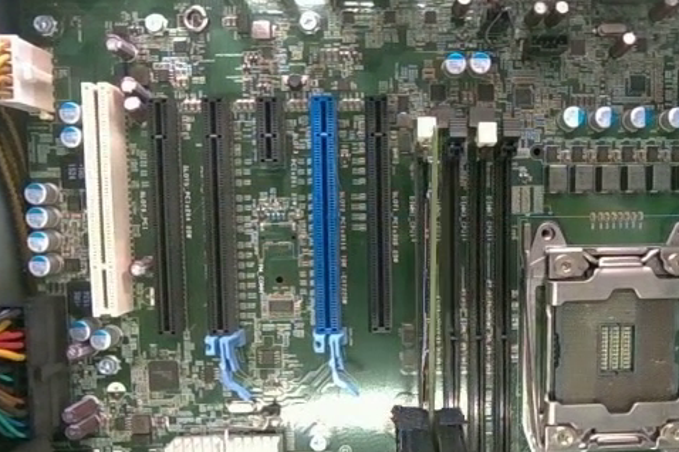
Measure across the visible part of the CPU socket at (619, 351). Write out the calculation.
Real size: about 8.4 cm
Edge pixels: (615, 246), (623, 449)
Apparent size = sqrt((623 - 615)^2 + (449 - 246)^2) = 203 px
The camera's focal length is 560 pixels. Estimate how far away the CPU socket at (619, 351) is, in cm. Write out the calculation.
Distance from the camera = focal length * real size / apparent size = 560 * 8.4 / 203 = 23.2 cm
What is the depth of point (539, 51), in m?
0.22
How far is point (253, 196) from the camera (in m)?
0.22
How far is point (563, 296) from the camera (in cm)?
22.1
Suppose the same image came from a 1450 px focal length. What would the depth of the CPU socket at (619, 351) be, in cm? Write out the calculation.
Distance from the camera = focal length * real size / apparent size = 1450 * 8.4 / 203 = 60.0 cm
